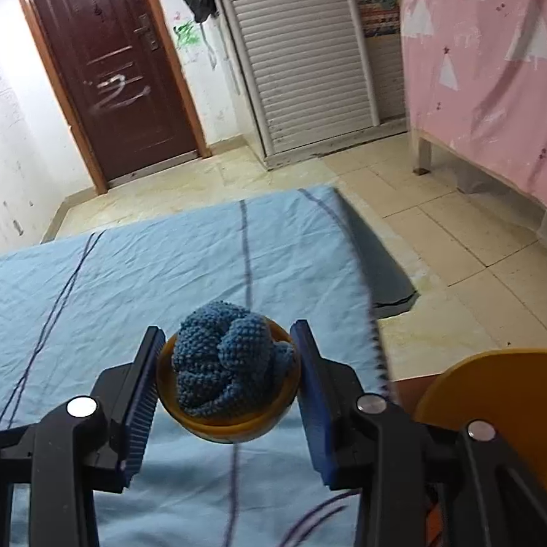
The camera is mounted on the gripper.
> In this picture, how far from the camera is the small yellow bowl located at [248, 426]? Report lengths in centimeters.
8.9 centimeters.
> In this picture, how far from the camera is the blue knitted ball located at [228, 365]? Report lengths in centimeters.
9.3 centimeters.
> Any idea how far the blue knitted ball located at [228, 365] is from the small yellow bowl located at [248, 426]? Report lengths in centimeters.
1.7 centimeters.
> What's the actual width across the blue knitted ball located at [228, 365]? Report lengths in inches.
1.3 inches.
